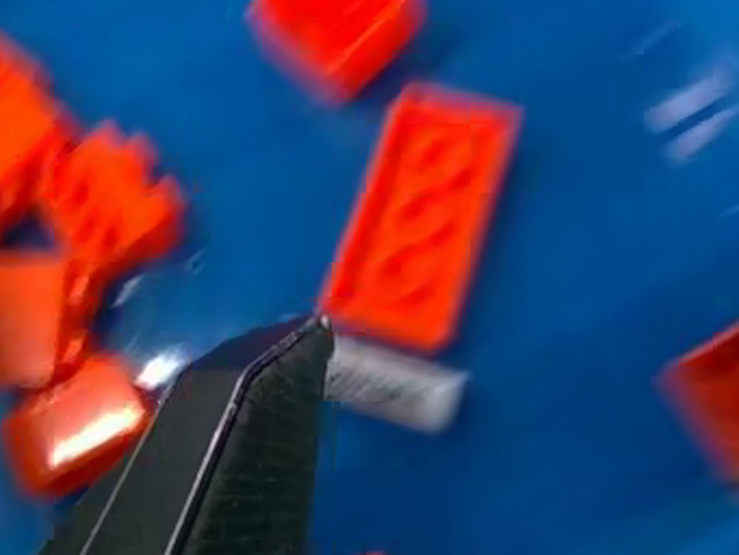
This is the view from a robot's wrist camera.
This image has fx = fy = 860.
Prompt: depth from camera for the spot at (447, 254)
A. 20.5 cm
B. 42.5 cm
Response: A.

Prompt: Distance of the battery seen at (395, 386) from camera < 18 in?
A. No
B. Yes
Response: B.

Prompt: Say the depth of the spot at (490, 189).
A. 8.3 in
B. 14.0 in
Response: A.

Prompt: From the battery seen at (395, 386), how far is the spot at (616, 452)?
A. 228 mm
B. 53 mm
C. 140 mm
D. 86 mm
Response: B.

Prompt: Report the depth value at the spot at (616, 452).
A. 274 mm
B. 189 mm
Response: B.

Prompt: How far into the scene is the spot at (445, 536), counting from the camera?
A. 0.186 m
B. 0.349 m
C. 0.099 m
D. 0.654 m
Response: A.

